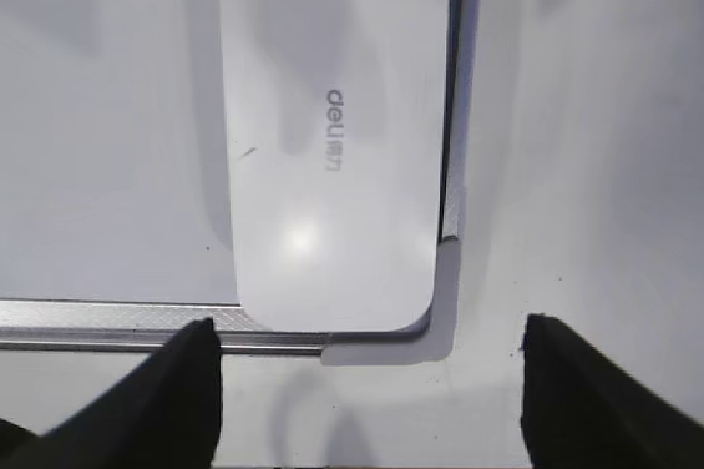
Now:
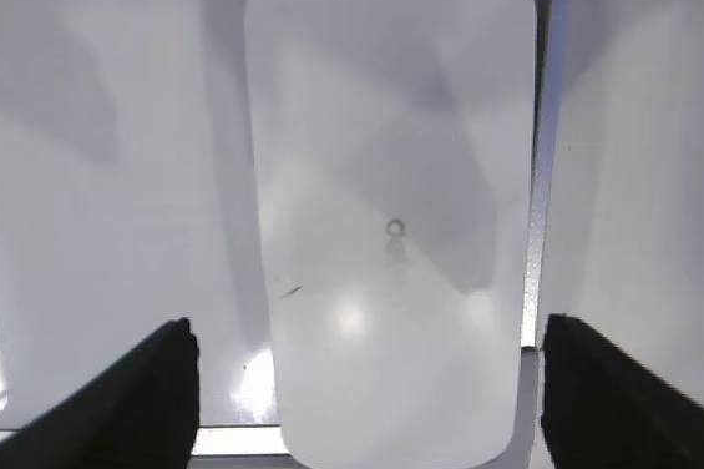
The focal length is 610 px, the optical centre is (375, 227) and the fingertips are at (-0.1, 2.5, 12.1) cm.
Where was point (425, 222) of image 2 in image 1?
[360, 94]
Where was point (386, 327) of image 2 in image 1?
[327, 188]
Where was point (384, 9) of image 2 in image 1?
out of view
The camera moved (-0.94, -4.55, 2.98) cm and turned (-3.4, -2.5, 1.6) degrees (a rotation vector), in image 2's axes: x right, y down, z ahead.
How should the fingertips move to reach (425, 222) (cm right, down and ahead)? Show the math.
Match in image 1: (360, 94)
Lens distortion: small
Without the rotation = (360, 94) rotated by (3.4, 2.5, -1.6) degrees = (382, 56)
Disparity in y = 56 - 222 = -166 px
Pixels from centre = 56 - 227 = -171 px
Depth = (focal length * move down - pixels from centre * move ahead) / disparity = (610 * (-4.55) - (-171) * 2.98) / (-166) = (-2775.5 - (-509.58)) / (-166) = -2265.92 / (-166) = 13.7 cm
Right of the camera = (x - centre x) * depth / focal length = (425 - 375) * 13.7 / 610 = 1.1 cm
Down from the camera = (y - centre y) * depth / focal length = (222 - 227) * 13.7 / 610 = -0.1 cm
Offset = (right, down, depth) - fingertips = (1.1, -0.1, 13.7) - (-0.1, 2.5, 12.1) = (1.2, -2.6, 1.6) cm
Is that point where the fingertips would close? no
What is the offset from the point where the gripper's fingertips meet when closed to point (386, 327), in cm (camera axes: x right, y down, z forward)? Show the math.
Match in image 1: (327, 188)
Lens distortion: small
Without the rotation = (327, 188) rotated by (3.4, 2.5, -1.6) degrees = (352, 153)
Disparity in y = 153 - 327 = -174 px
Pixels from centre = 153 - 227 = -74 px
Depth = (focal length * move down - pixels from centre * move ahead) / disparity = (610 * (-4.55) - (-74) * 2.98) / (-174) = (-2775.5 - (-220.52)) / (-174) = -2554.98 / (-174) = 14.7 cm
Right of the camera = (x - centre x) * depth / focal length = (386 - 375) * 14.7 / 610 = 0.3 cm
Down from the camera = (y - centre y) * depth / focal length = (327 - 227) * 14.7 / 610 = 2.4 cm
Offset = (right, down, depth) - fingertips = (0.3, 2.4, 14.7) - (-0.1, 2.5, 12.1) = (0.4, -0.1, 2.6) cm
Is that point where the fingertips would close? no
